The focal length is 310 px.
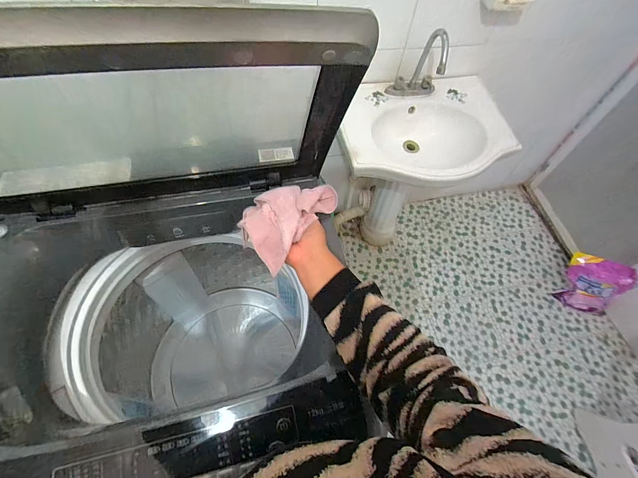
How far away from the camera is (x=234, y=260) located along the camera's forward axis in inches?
37.38

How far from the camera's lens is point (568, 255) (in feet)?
5.472

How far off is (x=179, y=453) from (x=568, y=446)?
1.525 metres

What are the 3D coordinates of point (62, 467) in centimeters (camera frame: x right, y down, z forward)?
(-31.4, 27.9, 39.0)

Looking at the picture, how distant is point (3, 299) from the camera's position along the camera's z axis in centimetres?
48.8

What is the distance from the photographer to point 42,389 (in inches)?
18.81

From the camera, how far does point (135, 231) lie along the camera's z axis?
0.592 metres

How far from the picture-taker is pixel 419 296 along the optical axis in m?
1.518

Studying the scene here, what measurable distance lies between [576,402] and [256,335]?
1.363m

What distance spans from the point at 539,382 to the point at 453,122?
115.9cm

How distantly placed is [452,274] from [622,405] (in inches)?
32.96

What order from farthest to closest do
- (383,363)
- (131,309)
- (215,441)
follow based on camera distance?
1. (131,309)
2. (215,441)
3. (383,363)

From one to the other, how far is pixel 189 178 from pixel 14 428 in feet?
1.406

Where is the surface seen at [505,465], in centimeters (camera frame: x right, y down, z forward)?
(12.3, 15.0, 20.9)

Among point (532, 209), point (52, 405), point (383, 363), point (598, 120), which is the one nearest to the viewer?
point (383, 363)

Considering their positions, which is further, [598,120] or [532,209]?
[532,209]

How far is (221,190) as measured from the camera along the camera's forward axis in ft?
1.963

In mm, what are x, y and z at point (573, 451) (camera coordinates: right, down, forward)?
(1003, 834, 1240)

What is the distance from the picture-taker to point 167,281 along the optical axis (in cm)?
87.6

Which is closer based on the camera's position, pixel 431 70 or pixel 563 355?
pixel 431 70

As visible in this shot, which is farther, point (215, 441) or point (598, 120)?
point (598, 120)

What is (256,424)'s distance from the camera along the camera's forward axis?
431 mm

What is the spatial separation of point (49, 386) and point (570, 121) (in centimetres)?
236.4
